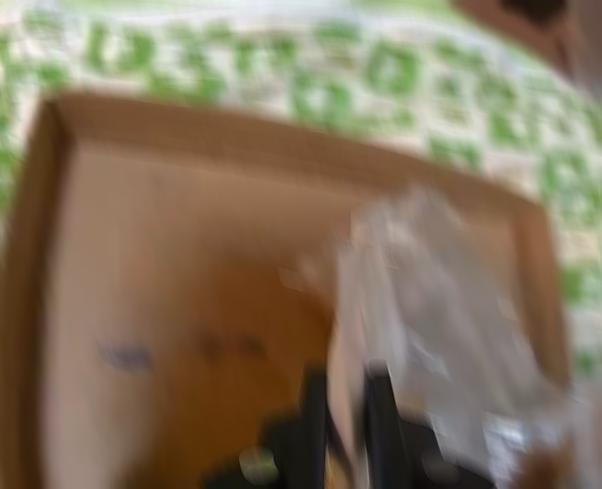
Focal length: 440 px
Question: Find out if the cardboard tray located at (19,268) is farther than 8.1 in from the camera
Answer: nope

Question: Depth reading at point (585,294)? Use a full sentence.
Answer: Seen from the camera, point (585,294) lies at a depth of 11.2 in.

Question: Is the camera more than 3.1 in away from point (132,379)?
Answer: yep

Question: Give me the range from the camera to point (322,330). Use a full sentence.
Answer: In camera coordinates, point (322,330) has a depth of 8.0 in.

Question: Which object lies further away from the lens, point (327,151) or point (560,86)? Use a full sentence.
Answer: Of point (327,151) and point (560,86), the more remote from the camera is point (560,86).

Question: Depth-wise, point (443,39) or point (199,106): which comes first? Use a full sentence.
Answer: Of point (199,106) and point (443,39), the one nearer the lens is point (199,106).

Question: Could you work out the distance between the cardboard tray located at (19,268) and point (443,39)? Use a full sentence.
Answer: From the cardboard tray located at (19,268) to point (443,39) it is 11.7 in.

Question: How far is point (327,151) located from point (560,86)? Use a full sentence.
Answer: The distance of point (327,151) from point (560,86) is about 10.4 in.

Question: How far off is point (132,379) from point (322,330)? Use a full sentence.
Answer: The estimated distance from point (132,379) to point (322,330) is 3.5 in.

